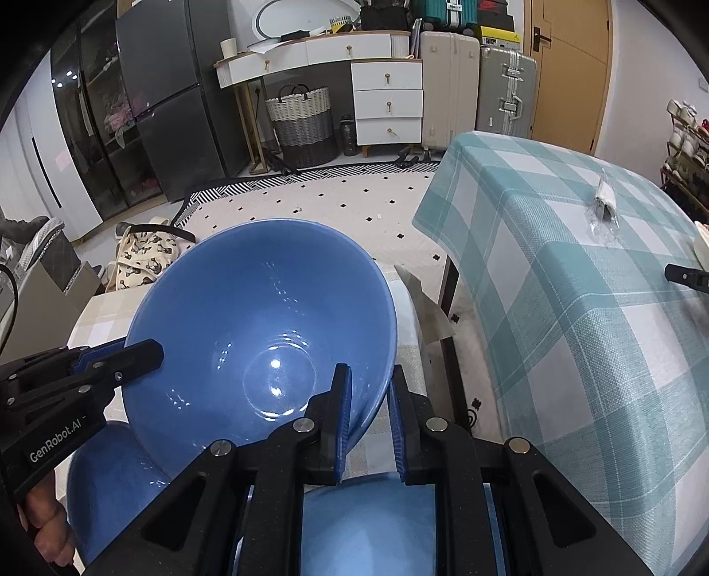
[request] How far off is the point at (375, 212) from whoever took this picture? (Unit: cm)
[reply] Roughly 99.2 centimeters.
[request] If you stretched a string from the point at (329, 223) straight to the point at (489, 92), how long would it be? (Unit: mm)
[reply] About 1108 millimeters.
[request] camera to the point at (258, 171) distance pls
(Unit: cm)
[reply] It's roughly 137.4 centimeters from the lens.
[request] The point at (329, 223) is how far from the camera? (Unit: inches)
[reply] Roughly 38.0 inches from the viewpoint.
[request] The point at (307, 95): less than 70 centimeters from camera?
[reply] No.
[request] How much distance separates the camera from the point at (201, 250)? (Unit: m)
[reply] 0.167 meters, roughly.
